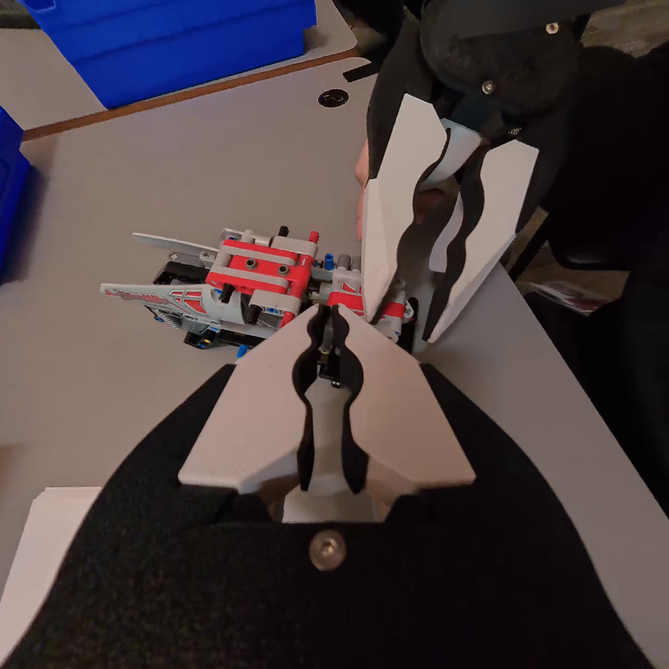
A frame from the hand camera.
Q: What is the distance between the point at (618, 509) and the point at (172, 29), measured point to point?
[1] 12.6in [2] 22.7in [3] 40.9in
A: 2
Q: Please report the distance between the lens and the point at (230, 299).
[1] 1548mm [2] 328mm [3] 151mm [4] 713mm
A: 3
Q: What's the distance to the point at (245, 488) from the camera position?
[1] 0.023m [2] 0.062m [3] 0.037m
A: 2
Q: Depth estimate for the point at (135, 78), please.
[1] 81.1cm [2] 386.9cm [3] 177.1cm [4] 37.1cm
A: 4
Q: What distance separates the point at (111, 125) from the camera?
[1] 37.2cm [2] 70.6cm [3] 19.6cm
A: 1
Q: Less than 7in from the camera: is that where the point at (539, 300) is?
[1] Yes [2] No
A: 2
